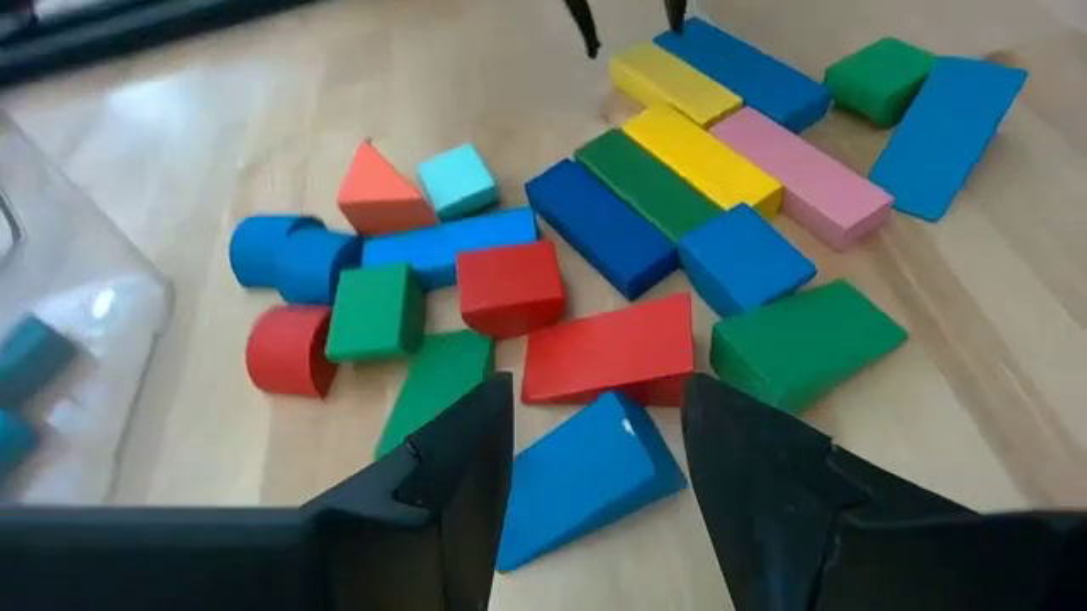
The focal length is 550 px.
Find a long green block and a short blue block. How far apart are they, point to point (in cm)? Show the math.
Long green block: pixel (790, 348), depth ≈ 16.4 cm
Short blue block: pixel (598, 469), depth ≈ 15.6 cm
Offset across the image ≈ 6.7 cm
Depth offset = 16.4 - 15.6 = 0.8 cm
Straight-line distance = √(offset across the image² + depth offset²) = √(6.7² + 0.8²) = 6.7 cm
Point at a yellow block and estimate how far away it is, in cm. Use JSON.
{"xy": [654, 75], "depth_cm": 26.1}
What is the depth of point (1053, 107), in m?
0.221
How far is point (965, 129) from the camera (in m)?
0.203
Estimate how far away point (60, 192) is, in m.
0.210
